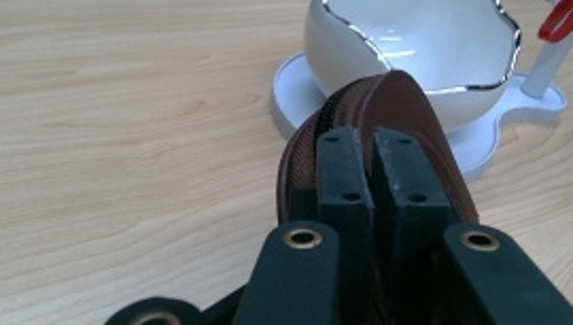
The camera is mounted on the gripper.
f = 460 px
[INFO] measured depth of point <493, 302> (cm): 6
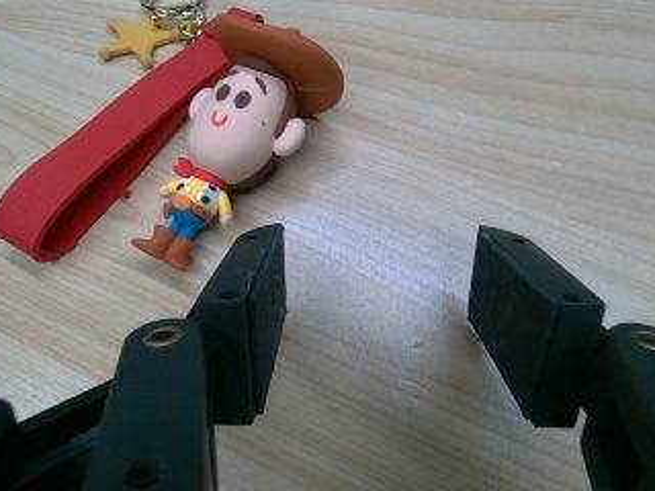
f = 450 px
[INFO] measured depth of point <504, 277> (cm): 8
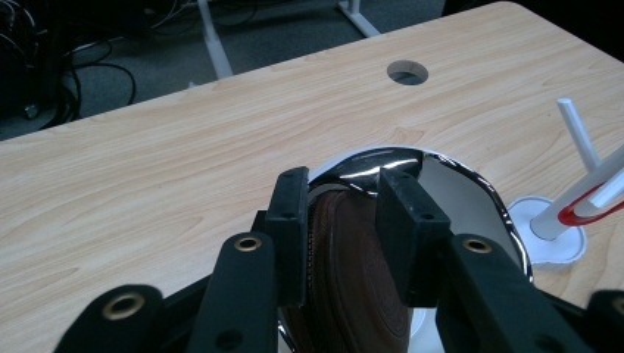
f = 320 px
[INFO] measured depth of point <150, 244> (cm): 26
